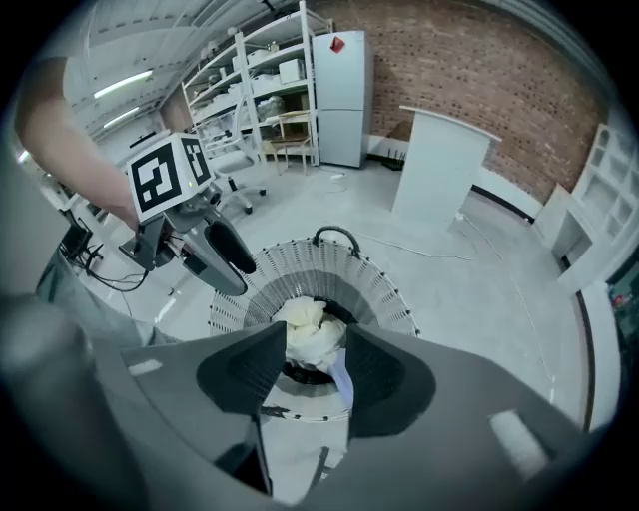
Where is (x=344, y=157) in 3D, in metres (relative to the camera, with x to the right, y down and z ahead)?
(0.318, -1.081, 1.564)

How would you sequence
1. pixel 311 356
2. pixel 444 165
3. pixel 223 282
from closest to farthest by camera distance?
pixel 223 282 < pixel 311 356 < pixel 444 165

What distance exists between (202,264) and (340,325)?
1.755 ft

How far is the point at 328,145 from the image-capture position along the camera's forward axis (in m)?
1.534

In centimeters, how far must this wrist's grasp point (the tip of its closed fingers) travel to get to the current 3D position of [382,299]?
27.1

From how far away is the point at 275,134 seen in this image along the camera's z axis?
1.860 meters

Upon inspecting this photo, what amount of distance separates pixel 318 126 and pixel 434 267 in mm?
1792

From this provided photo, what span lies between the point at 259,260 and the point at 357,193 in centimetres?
116.4

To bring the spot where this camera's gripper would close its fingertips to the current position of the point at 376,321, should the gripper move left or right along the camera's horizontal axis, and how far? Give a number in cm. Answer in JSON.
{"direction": "right", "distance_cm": 16.7}

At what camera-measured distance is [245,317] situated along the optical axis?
1.285 ft

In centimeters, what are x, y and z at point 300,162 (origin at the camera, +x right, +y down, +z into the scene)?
(-24.1, -121.7, 189.1)

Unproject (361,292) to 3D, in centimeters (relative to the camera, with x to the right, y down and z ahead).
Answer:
(12.4, 11.9, 40.2)

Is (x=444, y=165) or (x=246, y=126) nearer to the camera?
(x=444, y=165)

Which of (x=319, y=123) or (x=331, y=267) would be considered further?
(x=319, y=123)

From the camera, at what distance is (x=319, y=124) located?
1.391 meters

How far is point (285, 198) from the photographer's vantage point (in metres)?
1.294

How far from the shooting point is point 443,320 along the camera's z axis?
1.829 ft

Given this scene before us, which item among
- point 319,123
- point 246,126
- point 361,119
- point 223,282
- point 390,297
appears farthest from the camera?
point 246,126

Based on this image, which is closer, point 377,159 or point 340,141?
point 340,141

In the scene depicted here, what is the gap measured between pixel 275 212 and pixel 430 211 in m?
1.174

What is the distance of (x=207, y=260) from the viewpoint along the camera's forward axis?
0.133 m

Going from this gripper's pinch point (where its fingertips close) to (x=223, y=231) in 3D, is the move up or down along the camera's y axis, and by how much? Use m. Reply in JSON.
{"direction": "up", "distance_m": 0.080}

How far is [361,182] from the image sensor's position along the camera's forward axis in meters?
1.423

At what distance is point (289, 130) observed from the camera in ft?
5.577

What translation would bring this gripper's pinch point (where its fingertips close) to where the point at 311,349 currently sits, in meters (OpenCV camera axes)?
(-0.012, 0.241, 0.289)

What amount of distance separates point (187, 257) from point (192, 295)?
0.857 meters

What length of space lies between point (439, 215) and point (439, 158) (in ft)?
1.307
